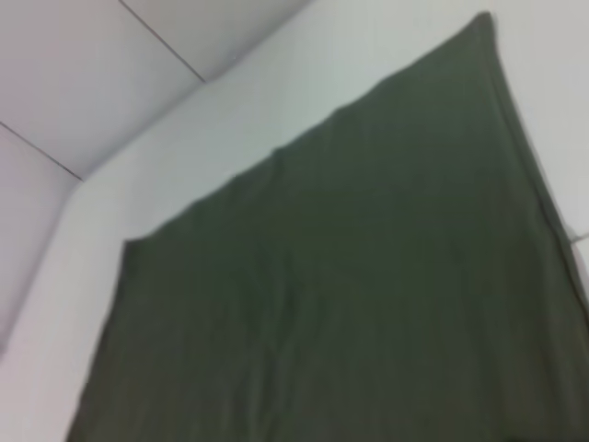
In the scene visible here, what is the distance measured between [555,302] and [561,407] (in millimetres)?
57

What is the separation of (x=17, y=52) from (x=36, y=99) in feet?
0.304

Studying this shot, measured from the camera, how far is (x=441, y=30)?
0.532m

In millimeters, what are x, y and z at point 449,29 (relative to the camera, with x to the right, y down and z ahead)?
(139, -180, 524)

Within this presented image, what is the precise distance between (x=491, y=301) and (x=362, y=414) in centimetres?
10.5

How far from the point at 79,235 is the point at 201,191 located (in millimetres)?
343

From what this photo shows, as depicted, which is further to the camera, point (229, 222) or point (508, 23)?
point (229, 222)

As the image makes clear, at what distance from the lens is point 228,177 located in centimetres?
67.1

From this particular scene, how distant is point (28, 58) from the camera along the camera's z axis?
927 mm

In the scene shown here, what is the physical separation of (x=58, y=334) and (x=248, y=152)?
1.204 feet

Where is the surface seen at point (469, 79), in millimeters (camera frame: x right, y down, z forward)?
(140, -118, 461)

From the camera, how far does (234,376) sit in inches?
17.79

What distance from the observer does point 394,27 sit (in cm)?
59.9

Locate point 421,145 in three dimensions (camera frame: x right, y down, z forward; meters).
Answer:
(0.099, -0.063, 0.453)

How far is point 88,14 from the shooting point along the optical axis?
0.862 meters

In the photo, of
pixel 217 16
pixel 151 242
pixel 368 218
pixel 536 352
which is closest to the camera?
pixel 536 352

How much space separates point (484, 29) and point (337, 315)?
0.282 meters

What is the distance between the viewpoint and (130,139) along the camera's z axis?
104.0cm

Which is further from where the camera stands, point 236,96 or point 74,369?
point 236,96

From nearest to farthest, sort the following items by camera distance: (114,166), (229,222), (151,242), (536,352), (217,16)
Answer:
(536,352) → (229,222) → (151,242) → (217,16) → (114,166)

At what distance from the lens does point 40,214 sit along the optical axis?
1.034m

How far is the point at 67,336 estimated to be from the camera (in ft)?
2.418

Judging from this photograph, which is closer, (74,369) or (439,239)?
(439,239)
